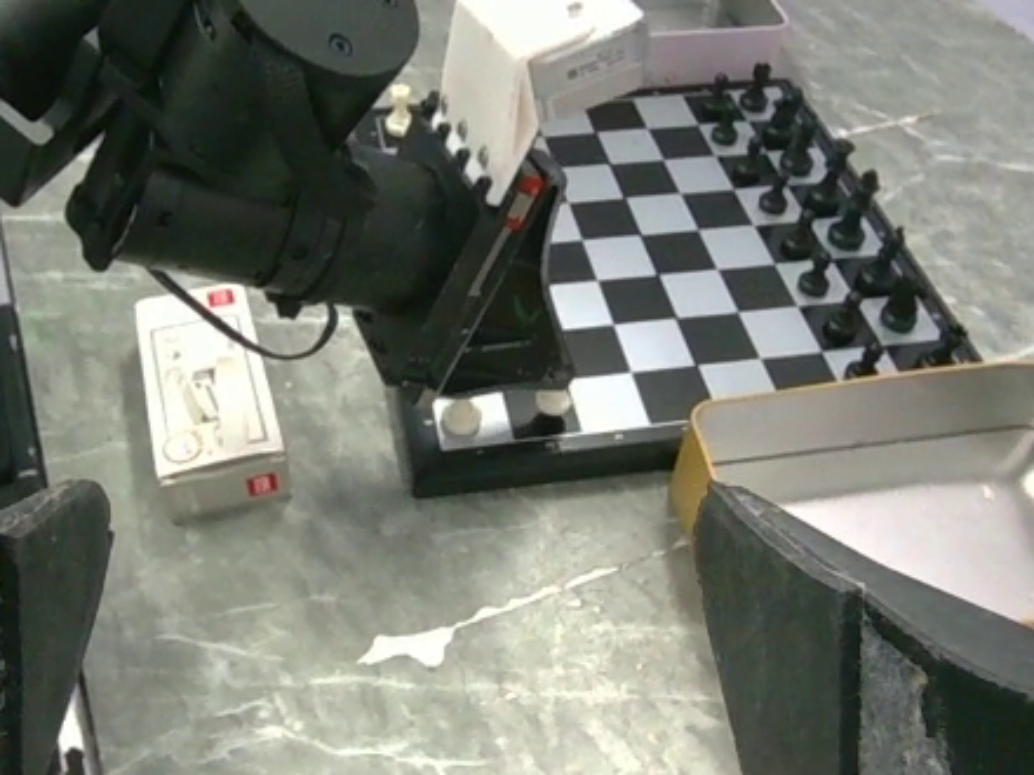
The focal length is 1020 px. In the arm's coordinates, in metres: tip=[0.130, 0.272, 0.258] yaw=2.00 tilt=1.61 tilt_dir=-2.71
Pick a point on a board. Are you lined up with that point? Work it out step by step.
Board: pixel (687, 313)
Where the gripper would land if it went straight down: below the image
Offset right in the image ≈ 0.134 m
Offset up in the image ≈ 0.281 m
Image right, in the arm's axes = (cos(yaw), sin(yaw)) = (cos(2.00), sin(2.00)) = (-0.416, 0.909)
Image up, in the arm's axes = (-sin(yaw), cos(yaw)) = (-0.909, -0.416)
Move = offset right · image right + offset up · image up = 0.134 · (-0.416, 0.909) + 0.281 · (-0.909, -0.416) = (-0.311, 0.005) m
Goal = tip + move = (0.130, 0.272) + (-0.311, 0.005) = (-0.181, 0.277) m
Length of the move = √((-0.311)² + 0.005²) = 0.311 m
Lined up (within 0.02 m)? 0.311 ≥ 0.02, so no
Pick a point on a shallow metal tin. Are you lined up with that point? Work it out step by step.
Shallow metal tin: pixel (983, 470)
Where the gripper would land if it went straight down: below the image
Offset right in the image ≈ 0.260 m
Offset up in the image ≈ 0.196 m
Image right, in the arm's axes = (cos(yaw), sin(yaw)) = (cos(2.00), sin(2.00)) = (-0.416, 0.909)
Image up, in the arm's axes = (-sin(yaw), cos(yaw)) = (-0.909, -0.416)
Move = offset right · image right + offset up · image up = 0.260 · (-0.416, 0.909) + 0.196 · (-0.909, -0.416) = (-0.286, 0.155) m
Goal = tip + move = (0.130, 0.272) + (-0.286, 0.155) = (-0.156, 0.427) m
Length of the move = √((-0.286)² + 0.155²) = 0.325 m
Lined up (within 0.02 m)? 0.325 ≥ 0.02, so no
